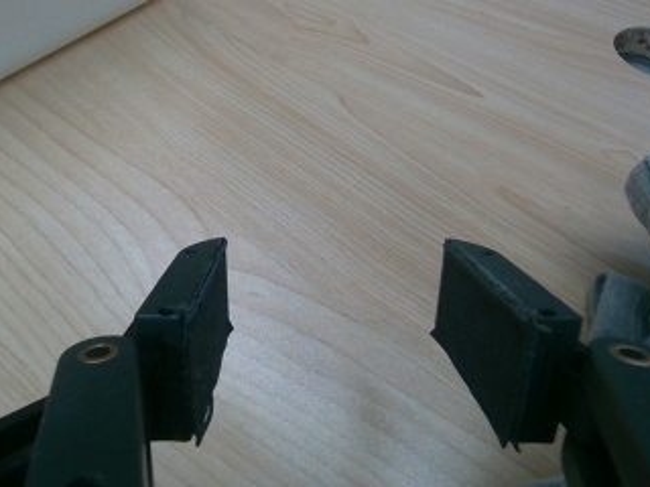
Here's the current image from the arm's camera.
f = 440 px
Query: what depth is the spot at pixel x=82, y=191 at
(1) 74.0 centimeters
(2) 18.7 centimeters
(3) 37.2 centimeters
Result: 2
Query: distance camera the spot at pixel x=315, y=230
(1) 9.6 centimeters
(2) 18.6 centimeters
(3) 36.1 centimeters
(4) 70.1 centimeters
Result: 2
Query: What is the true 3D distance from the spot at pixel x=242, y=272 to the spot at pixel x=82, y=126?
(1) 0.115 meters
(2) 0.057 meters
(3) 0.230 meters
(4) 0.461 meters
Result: 1
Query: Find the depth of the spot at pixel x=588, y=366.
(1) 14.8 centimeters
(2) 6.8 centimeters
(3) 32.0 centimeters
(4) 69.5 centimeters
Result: 2
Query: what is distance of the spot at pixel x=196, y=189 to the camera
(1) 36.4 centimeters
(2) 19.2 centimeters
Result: 2
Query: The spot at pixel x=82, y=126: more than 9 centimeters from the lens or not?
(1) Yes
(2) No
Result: 1
